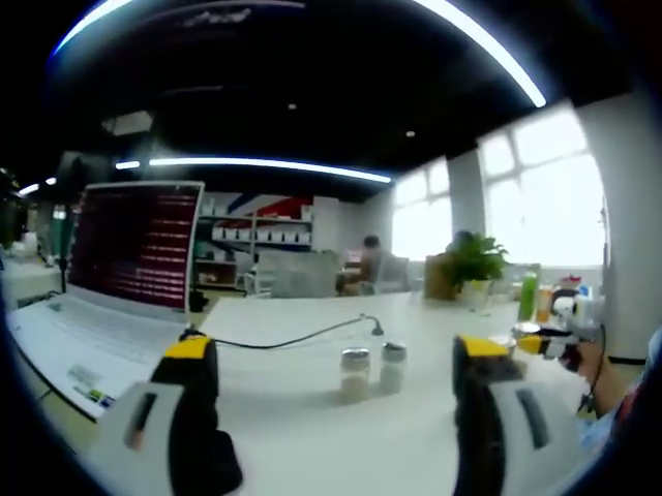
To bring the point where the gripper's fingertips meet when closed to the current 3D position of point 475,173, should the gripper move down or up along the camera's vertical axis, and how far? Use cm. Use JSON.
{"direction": "up", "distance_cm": 105.6}

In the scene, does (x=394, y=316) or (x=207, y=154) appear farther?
(x=207, y=154)

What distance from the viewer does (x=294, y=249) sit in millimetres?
4981

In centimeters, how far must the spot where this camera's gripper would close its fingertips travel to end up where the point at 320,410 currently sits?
24.5

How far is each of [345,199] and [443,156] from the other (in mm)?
3230

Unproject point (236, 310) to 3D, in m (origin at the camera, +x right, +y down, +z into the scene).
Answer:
(-0.410, 0.265, 0.789)

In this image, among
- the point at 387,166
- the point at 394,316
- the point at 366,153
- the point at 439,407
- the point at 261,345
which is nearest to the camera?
the point at 439,407

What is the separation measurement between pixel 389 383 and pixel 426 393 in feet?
0.239

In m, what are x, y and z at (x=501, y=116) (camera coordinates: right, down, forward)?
(2.111, -1.660, 1.783)

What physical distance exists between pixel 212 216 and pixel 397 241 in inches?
163.43

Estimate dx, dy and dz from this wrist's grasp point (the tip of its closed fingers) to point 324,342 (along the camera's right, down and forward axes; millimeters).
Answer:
(-31, 216, 428)

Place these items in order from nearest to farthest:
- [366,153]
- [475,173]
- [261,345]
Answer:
[261,345], [475,173], [366,153]

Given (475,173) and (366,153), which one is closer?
(475,173)

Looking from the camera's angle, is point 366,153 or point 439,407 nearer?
point 439,407

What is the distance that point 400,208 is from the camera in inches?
163.80

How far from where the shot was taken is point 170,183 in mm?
304

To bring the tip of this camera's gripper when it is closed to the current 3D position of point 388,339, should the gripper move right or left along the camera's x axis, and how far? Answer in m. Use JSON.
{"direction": "right", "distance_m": 0.153}

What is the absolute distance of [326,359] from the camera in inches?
17.77

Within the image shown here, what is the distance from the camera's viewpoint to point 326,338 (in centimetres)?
58.8

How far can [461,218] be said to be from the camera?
2696mm

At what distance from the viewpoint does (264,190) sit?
5.018 metres

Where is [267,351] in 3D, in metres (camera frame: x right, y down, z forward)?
(-0.168, 0.258, 0.461)

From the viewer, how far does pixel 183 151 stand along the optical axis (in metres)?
2.986

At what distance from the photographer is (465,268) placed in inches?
37.45

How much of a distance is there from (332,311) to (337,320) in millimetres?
150

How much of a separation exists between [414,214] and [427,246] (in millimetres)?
709

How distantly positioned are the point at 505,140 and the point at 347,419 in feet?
10.254
